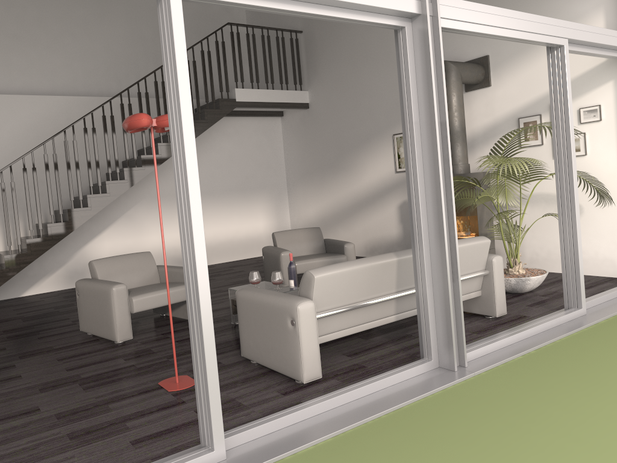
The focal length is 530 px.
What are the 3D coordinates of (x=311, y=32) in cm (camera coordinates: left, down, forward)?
(-5, -318, 955)

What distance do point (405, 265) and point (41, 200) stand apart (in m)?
6.44

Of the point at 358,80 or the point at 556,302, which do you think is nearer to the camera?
the point at 556,302

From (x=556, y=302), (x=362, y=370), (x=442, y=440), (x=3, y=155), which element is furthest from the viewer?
(x=3, y=155)

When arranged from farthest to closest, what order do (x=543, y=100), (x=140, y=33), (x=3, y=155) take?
(x=140, y=33) → (x=3, y=155) → (x=543, y=100)

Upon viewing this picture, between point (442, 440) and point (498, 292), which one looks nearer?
point (442, 440)

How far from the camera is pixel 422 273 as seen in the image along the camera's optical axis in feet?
11.1

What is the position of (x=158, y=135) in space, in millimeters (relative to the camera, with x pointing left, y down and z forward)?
(2587, -1288, 9189)

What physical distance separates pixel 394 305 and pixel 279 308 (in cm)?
94

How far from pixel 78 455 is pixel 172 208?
6872 mm

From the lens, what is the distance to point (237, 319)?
512 centimetres

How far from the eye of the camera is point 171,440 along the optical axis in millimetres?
2751

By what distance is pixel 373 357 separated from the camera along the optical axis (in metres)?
3.77

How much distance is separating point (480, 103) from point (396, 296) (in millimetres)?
3913

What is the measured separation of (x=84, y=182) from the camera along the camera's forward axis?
8.49 meters

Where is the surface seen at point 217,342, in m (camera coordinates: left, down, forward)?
(0.77, 1.11, 4.51)

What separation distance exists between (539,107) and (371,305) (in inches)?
150

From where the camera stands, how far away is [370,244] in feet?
28.9

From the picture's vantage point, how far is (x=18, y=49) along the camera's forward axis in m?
8.88

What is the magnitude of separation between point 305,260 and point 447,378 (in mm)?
3083

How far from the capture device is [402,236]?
26.8 feet

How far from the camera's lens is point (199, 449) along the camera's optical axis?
2.46 meters
